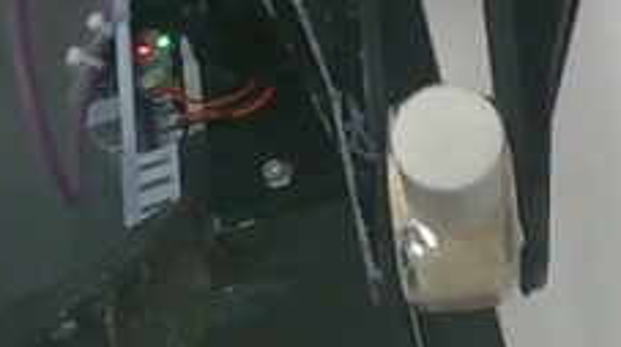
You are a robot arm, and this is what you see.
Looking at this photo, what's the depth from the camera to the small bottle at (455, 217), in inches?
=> Roughly 6 inches
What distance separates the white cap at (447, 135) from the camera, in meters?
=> Roughly 0.15 meters
